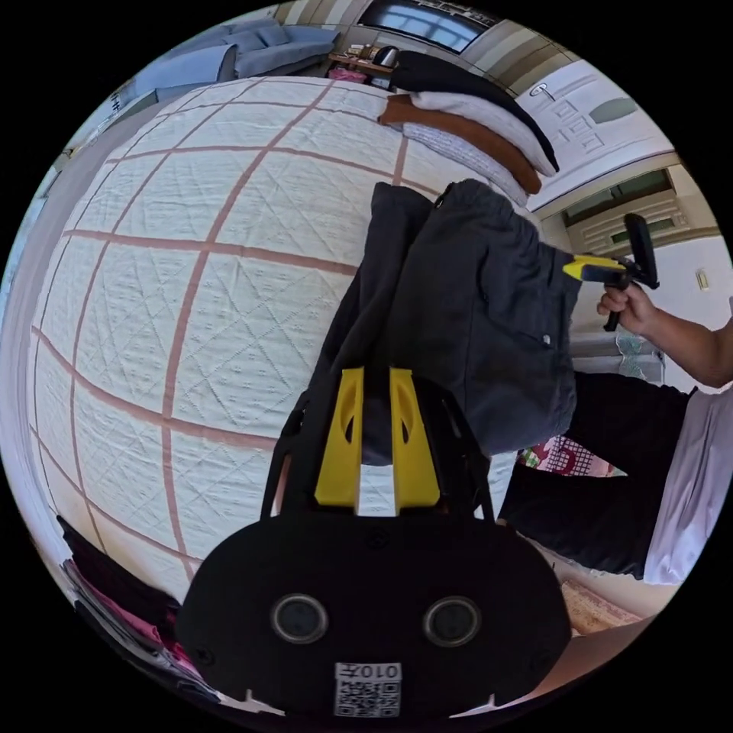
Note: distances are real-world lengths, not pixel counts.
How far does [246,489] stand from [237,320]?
14.1cm

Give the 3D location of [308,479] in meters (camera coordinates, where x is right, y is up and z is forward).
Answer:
(-0.021, -0.036, 0.066)

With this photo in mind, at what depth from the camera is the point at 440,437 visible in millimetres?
80

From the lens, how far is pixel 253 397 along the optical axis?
0.154 metres

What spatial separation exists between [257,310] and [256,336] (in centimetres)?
2.2

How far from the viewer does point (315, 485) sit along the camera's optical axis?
0.213 ft

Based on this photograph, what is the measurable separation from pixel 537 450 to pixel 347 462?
2.640 ft

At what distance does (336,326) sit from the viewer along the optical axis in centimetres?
17.0

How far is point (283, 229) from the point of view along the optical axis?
0.162 m

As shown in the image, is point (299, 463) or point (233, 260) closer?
point (299, 463)

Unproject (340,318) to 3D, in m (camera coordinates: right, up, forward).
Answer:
(-0.024, 0.046, 0.171)

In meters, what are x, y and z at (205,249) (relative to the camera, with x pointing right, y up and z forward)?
(-0.147, 0.112, 0.138)

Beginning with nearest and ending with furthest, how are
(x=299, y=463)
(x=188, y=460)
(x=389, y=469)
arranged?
(x=299, y=463) → (x=188, y=460) → (x=389, y=469)

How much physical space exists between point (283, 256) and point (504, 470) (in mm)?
378

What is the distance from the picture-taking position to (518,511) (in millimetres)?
324

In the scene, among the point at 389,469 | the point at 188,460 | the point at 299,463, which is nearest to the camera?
the point at 299,463

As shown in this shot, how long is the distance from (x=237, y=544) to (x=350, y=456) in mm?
48

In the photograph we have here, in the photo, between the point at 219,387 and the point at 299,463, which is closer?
the point at 299,463

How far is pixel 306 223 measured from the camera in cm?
16.9

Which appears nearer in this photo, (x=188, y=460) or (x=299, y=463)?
(x=299, y=463)

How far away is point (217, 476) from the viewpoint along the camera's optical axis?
13.9 cm

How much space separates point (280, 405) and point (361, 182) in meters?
0.255

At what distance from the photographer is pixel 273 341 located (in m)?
0.160
